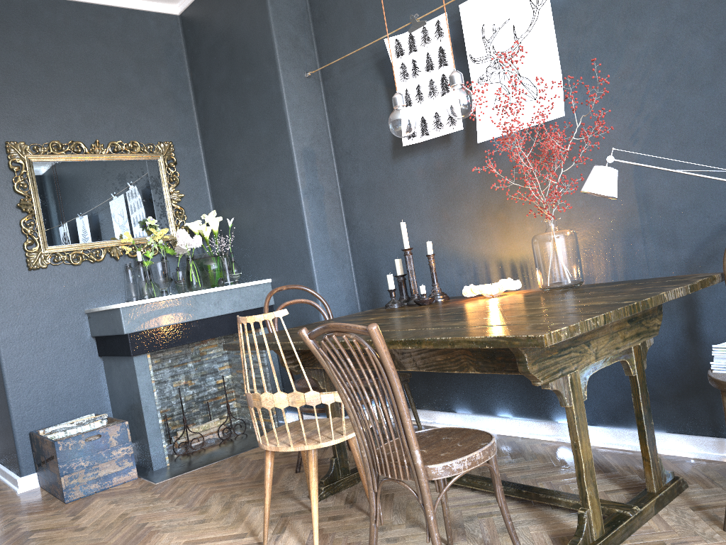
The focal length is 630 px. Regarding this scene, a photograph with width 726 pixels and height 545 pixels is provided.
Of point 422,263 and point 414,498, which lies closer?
point 414,498

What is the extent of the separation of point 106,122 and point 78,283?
1.08 meters

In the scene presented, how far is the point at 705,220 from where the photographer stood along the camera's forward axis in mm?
2328

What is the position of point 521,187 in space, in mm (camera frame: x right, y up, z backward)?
(734, 439, -2910)

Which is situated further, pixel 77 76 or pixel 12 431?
pixel 77 76

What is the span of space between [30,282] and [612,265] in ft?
10.6

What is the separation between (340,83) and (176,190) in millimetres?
1436

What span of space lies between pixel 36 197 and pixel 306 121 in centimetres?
169

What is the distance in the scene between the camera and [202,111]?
4.46 meters

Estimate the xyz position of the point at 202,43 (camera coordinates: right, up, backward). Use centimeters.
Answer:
(-111, 164, -433)

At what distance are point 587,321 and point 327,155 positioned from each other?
2573mm

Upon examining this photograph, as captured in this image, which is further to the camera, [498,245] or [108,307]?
[108,307]

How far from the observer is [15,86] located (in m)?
3.79

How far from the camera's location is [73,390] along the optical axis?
3.85m

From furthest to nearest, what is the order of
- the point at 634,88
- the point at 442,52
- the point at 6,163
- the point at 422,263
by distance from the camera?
1. the point at 6,163
2. the point at 422,263
3. the point at 442,52
4. the point at 634,88

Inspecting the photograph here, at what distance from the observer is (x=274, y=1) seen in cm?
372

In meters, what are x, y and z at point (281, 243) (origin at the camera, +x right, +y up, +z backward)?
(-0.51, 0.25, -3.95)

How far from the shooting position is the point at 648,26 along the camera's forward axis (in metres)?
2.38

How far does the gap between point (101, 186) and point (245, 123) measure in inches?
39.8

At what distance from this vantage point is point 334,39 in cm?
375

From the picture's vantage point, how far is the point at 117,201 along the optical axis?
410 centimetres

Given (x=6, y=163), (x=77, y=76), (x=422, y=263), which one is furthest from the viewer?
(x=77, y=76)

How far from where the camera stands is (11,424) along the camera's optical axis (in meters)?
3.63
